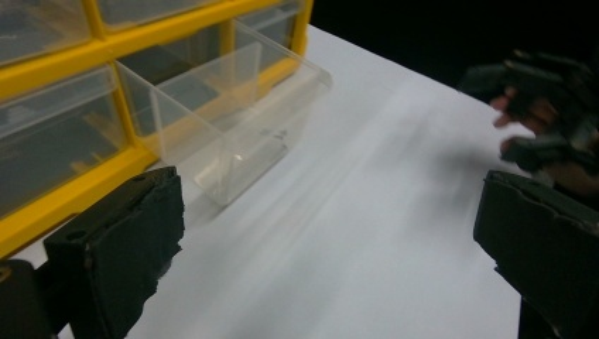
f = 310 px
Could you check if point (225, 136) is closer to the camera than 30 cm? (yes/no)
yes
Seen from the camera, which is farther off, point (373, 58) or point (368, 202)?
point (373, 58)
How far does the camera sit from point (591, 141)? Give it in centimetres. Just the number.
23.7
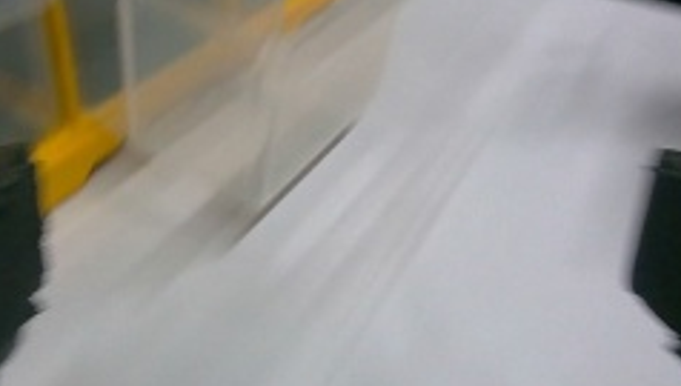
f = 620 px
Could you check if point (402, 350) is closer to the camera than 14 cm? (yes/no)
no
Seen from the camera, which is farther off, point (407, 358) or point (639, 50)?
point (639, 50)
How far does the camera sit from point (115, 70)? Give it in centimetres. Just the number.
24.3
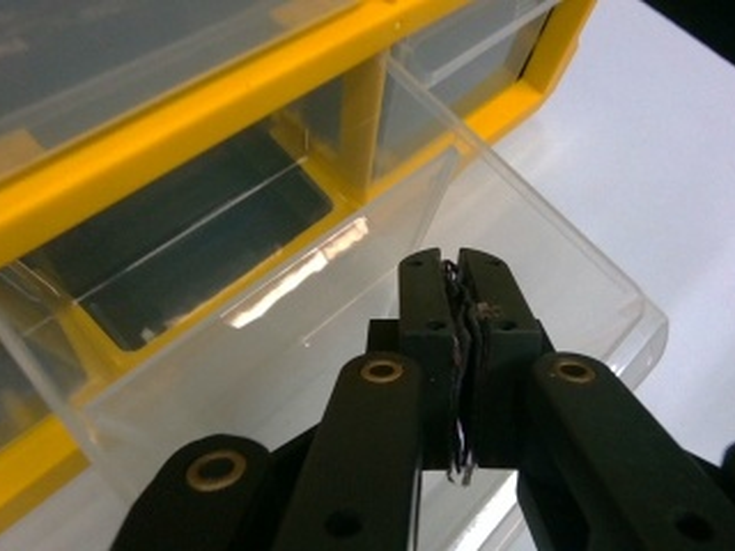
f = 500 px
Could you check if point (614, 44) is closer to the camera than 70 cm? (yes/no)
yes
Seen from the camera, which is farther off, point (104, 400) or point (625, 193)?
point (625, 193)
How far does the camera sit from point (375, 221)? Give it in centimetres. Just the number.
14.4
